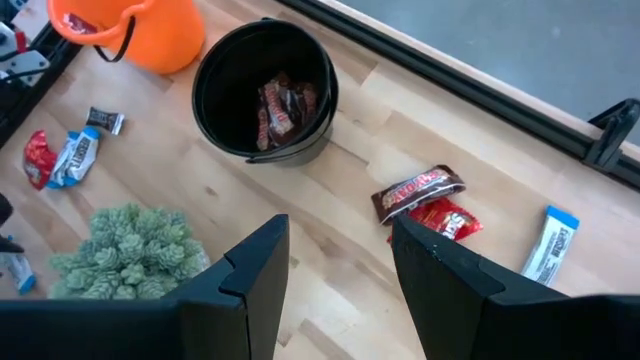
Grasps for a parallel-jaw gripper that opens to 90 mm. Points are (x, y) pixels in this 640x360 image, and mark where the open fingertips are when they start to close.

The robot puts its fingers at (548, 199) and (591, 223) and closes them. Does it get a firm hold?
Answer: No

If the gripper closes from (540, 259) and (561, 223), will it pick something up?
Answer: No

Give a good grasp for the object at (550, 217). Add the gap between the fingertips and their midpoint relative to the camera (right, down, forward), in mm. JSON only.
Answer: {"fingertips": [[525, 232], [579, 254]], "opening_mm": 52, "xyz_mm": [240, 67, 331]}

